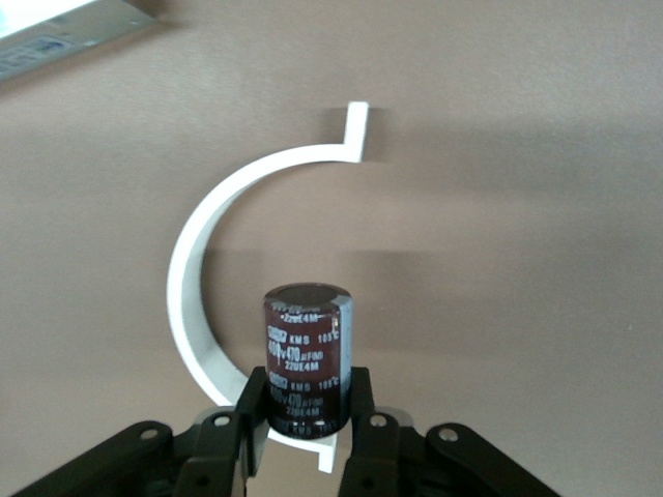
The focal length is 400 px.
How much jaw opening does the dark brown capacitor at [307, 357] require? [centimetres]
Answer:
Around 2.7 centimetres, I'd say.
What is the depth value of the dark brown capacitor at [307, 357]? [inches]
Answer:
Close to 4.8 inches.
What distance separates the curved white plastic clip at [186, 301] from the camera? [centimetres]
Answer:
Maybe 20.4 centimetres.
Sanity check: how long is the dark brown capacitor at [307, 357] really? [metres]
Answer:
Roughly 0.050 metres.
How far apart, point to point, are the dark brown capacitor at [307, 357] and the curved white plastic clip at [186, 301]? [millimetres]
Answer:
Around 106 millimetres, point to point.
